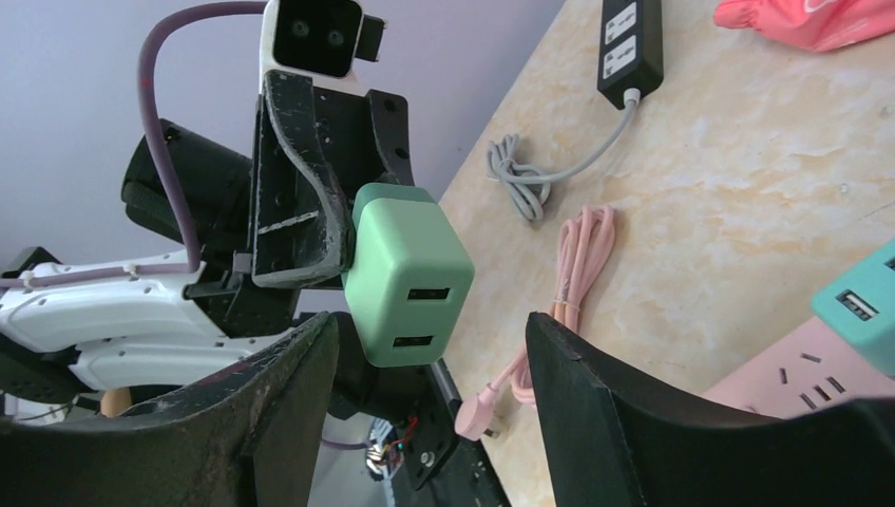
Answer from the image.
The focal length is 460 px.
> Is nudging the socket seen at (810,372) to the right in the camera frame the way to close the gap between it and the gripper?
no
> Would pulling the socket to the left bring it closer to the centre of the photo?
yes
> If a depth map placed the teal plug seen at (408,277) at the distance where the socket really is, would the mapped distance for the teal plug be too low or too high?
too high
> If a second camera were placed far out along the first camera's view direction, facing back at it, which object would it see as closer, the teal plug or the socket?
the socket
